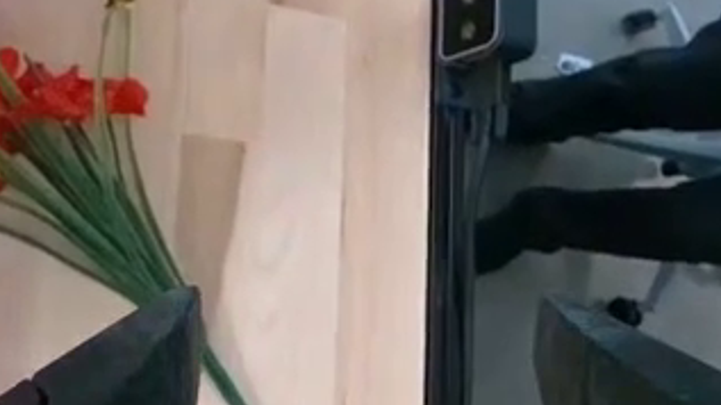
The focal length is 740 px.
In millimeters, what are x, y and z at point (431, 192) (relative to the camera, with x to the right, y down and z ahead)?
(36, -5, 394)

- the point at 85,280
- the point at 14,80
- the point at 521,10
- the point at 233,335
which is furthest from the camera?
the point at 521,10

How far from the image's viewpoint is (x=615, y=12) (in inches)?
66.36

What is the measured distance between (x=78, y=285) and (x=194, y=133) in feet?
0.280

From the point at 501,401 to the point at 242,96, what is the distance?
3.991ft

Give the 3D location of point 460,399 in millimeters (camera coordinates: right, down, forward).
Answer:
(52, 104, 391)

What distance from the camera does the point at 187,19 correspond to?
339mm

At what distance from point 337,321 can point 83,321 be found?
12.0cm

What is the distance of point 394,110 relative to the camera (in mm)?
388

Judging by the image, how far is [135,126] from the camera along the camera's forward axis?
0.323 m

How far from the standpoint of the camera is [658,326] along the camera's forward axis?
1.625m

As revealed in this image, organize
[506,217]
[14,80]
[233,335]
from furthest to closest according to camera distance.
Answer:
[506,217], [233,335], [14,80]

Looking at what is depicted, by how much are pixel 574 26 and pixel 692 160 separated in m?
0.373

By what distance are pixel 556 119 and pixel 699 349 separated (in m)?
0.716

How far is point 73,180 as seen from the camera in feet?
0.980

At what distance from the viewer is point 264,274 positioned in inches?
13.62

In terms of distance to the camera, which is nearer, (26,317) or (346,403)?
(26,317)

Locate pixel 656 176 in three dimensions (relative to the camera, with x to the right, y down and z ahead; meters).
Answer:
(0.650, -0.057, 1.671)

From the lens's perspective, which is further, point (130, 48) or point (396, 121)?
point (396, 121)

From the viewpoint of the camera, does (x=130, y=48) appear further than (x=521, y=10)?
No

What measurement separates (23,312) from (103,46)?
12.0 cm

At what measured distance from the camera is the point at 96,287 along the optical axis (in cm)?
30.9

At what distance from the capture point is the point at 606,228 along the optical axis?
3.874 ft
